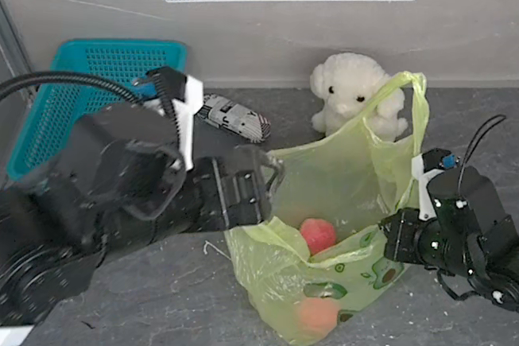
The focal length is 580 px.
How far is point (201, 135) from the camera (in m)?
1.146
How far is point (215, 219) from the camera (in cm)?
49.1
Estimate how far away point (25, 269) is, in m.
0.350
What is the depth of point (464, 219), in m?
0.612
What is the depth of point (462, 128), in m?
1.167
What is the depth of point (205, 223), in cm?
49.8
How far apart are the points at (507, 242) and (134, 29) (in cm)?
83.3
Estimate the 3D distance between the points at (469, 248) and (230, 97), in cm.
68.8
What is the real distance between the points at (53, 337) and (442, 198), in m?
0.643
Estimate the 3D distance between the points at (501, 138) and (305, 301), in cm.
58.0
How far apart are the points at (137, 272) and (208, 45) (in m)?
0.485
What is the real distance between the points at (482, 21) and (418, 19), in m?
0.124
